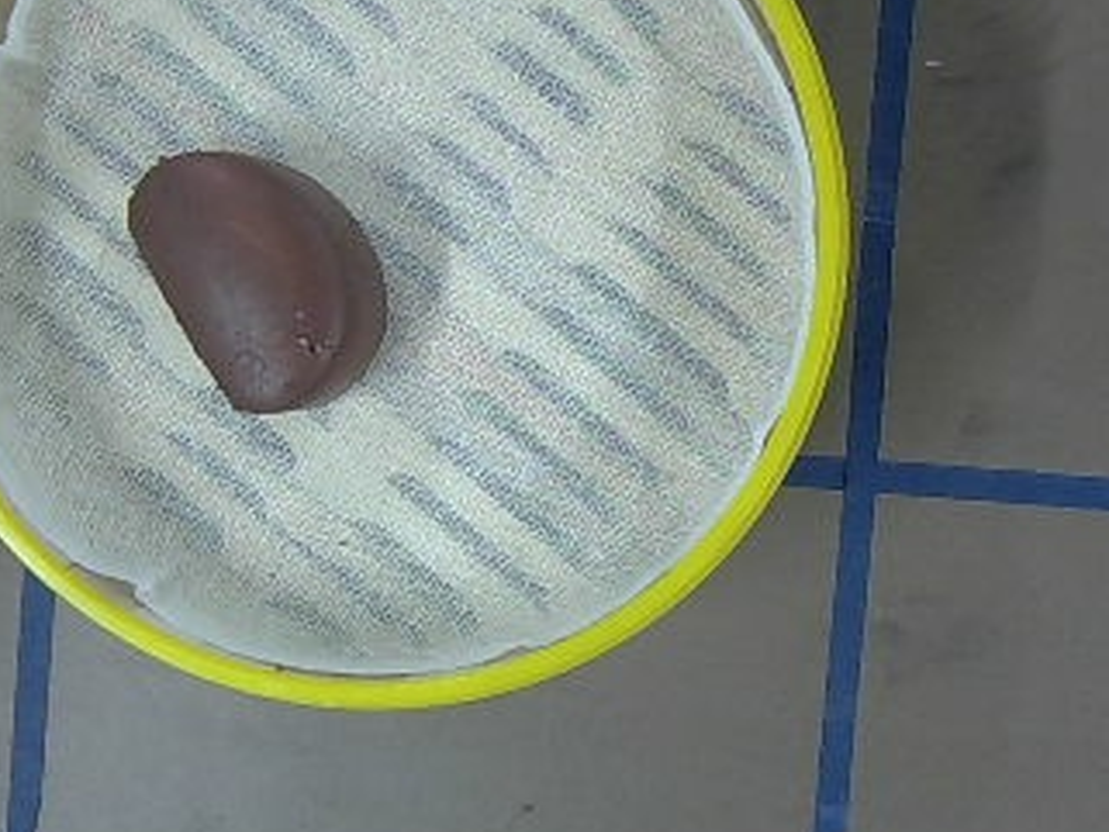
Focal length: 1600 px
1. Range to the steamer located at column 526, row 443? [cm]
40.4
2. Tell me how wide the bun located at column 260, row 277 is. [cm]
4.6
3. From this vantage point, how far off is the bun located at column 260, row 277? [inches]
14.1
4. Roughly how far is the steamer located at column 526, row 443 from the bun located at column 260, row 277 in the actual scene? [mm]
79
